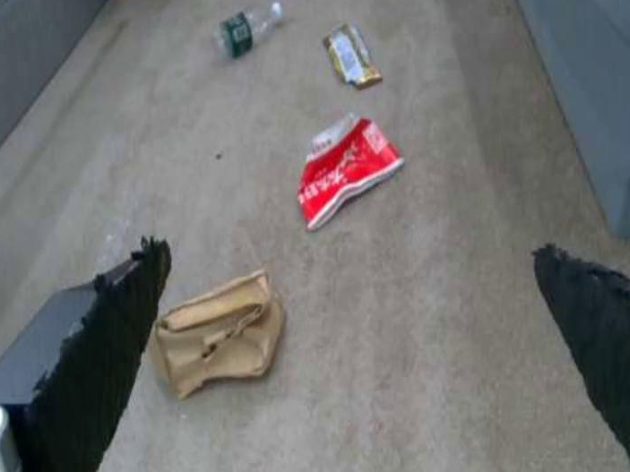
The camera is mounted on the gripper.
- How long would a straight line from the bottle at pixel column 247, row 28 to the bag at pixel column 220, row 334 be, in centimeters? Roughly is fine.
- 68 centimeters
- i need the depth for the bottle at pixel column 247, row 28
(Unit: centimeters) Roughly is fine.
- 101 centimeters
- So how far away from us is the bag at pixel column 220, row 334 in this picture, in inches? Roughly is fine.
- 20 inches
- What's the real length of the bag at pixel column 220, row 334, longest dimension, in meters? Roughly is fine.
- 0.16 meters
